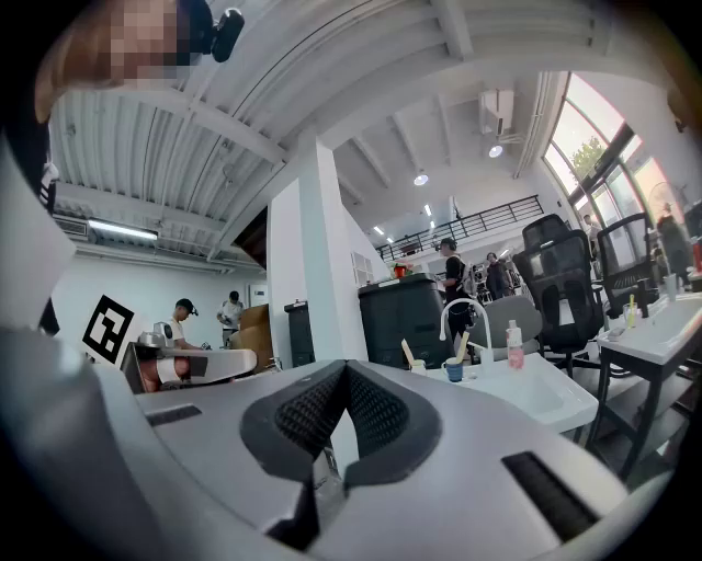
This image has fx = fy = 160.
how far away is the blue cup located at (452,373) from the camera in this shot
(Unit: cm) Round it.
Estimated at 59 cm.
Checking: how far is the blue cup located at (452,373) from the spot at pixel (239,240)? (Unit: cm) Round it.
I'd say 341 cm.
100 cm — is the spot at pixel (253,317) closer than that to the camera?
no
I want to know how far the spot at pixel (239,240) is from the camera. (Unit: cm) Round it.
I'd say 267 cm.
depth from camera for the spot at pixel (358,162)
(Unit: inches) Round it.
Looks like 192 in.
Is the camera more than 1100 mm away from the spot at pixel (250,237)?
yes
